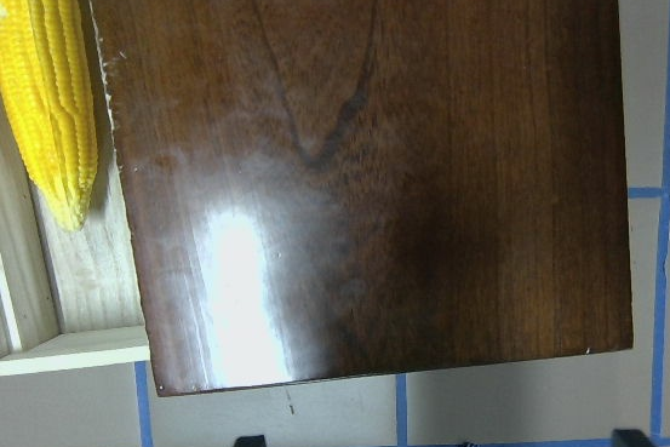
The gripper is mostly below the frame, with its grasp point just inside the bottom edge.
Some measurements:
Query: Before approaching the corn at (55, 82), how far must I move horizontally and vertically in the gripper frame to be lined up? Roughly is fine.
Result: Left by 8 in / up by 5 in
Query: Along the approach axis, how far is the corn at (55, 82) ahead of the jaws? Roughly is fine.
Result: About 7 in
